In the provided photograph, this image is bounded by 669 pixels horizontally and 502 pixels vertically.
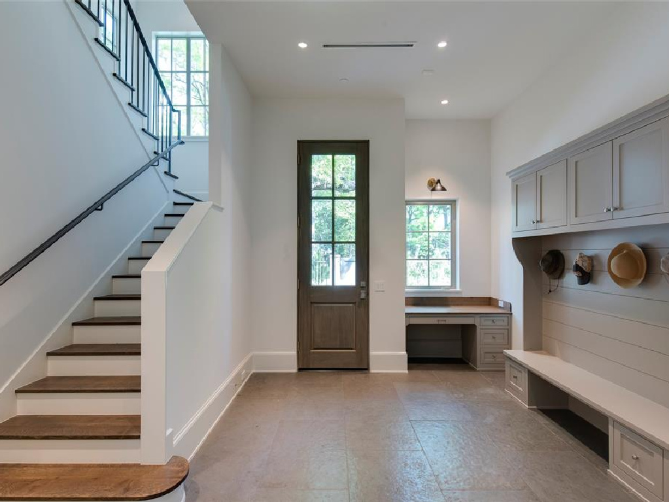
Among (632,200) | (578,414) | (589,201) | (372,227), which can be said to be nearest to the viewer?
(632,200)

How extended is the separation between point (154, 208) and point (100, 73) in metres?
1.41

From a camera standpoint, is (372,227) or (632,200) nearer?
(632,200)

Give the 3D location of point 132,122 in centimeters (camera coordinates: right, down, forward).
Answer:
(-199, -127, 362)

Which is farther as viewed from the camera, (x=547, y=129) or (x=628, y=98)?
(x=547, y=129)

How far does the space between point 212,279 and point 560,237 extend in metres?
3.12

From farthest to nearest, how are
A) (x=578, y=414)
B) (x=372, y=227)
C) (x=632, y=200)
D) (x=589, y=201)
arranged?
(x=372, y=227), (x=578, y=414), (x=589, y=201), (x=632, y=200)

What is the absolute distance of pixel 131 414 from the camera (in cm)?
231

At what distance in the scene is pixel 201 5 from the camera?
9.04 ft

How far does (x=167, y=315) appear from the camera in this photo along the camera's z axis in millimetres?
2113

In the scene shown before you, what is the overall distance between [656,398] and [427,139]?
12.1ft

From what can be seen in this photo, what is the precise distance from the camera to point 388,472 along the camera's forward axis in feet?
7.61

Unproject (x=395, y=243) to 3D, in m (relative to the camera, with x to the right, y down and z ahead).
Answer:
(0.72, -0.08, 4.31)

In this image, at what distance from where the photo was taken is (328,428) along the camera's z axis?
2.90 meters

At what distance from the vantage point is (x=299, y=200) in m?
4.35

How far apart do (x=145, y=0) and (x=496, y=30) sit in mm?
5058

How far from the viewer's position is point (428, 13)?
281 cm

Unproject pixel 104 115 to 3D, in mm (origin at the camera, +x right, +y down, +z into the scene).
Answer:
(-1985, -1171, 3184)

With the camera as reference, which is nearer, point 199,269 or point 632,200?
point 632,200

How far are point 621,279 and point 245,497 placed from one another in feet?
9.30

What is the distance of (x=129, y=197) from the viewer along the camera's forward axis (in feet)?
11.7

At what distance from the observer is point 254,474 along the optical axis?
2312mm

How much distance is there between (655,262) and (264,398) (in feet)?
10.8
